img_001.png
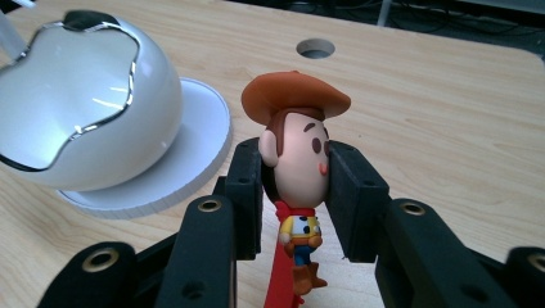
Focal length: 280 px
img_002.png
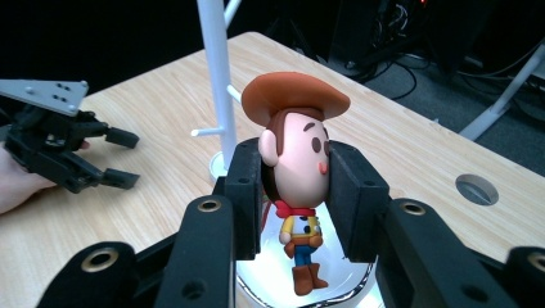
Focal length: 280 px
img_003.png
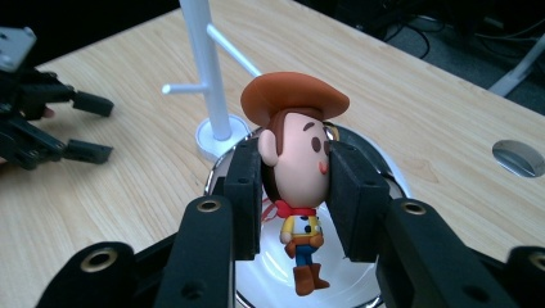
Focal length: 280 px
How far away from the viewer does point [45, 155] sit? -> 25.2 centimeters
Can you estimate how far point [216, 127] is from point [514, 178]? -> 30.4 centimeters
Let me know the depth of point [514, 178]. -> 27.7 centimeters
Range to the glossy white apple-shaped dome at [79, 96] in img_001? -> 23.5 centimeters
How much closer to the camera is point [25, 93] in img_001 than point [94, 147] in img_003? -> 6.1 centimeters
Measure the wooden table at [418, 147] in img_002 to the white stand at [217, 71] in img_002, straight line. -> 30.6 centimeters
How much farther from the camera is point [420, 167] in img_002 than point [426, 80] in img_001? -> 7.1 centimeters
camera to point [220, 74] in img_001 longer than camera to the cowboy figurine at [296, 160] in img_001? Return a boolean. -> True
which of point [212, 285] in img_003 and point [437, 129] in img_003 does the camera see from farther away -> Point [437, 129] in img_003
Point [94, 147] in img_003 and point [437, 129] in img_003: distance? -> 37.1 centimeters
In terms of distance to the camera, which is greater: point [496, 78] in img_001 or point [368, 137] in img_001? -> Point [496, 78] in img_001
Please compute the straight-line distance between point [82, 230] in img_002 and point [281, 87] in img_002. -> 33.2 centimeters
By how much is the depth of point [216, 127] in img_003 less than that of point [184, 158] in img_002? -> 10.7 centimeters
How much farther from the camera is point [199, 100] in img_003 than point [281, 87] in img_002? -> 26.2 centimeters
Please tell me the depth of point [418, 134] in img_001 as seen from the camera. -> 26.0 centimeters
